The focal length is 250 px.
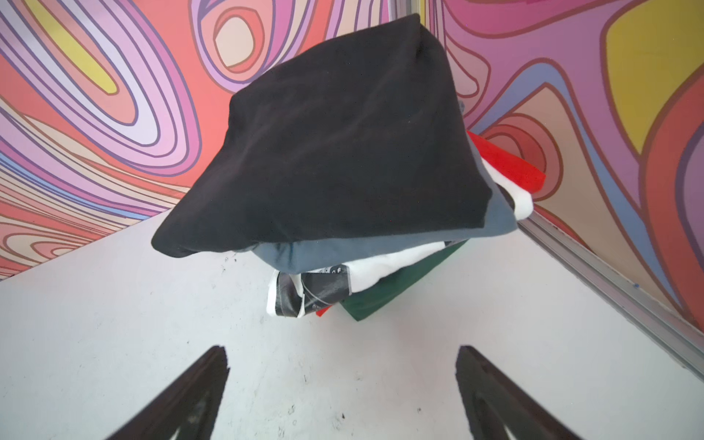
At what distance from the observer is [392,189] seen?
156 mm

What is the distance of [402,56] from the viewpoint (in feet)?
0.688

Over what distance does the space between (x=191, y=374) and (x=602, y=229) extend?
0.347m

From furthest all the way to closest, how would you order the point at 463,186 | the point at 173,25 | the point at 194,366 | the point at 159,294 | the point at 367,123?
1. the point at 173,25
2. the point at 159,294
3. the point at 367,123
4. the point at 463,186
5. the point at 194,366

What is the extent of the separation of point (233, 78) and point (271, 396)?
41.5cm

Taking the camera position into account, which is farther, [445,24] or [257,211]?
[445,24]

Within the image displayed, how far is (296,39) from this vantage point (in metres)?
0.389

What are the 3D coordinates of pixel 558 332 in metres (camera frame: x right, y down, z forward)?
(0.160, 0.078, 0.180)

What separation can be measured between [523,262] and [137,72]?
21.11 inches

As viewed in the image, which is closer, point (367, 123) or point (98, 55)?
point (367, 123)

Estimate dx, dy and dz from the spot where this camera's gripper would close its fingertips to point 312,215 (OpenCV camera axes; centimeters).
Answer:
(-1.6, -5.3, 6.6)

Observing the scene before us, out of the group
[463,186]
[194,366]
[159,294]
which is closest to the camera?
[194,366]

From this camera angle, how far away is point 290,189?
0.162 meters

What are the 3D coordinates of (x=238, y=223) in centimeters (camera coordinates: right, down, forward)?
(-6.9, 0.3, 17.0)

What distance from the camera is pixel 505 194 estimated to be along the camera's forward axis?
0.195 metres

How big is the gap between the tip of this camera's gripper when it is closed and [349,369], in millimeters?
123

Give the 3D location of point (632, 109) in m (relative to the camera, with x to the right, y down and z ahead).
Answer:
(0.220, -0.077, 0.185)

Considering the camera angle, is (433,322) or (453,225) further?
(433,322)

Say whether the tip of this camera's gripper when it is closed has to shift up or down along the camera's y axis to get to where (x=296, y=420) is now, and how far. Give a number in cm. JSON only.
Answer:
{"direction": "down", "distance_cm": 9.1}

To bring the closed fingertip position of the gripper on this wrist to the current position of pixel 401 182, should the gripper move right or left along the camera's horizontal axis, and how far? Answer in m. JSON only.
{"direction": "right", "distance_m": 0.040}

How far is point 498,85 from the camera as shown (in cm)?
29.3

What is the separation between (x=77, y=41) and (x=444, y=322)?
1.779 feet

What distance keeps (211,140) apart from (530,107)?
46.5 cm

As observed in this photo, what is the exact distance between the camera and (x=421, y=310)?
214mm

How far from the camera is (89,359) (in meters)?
0.273

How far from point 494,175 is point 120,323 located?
1.418ft

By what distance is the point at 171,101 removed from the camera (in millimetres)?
391
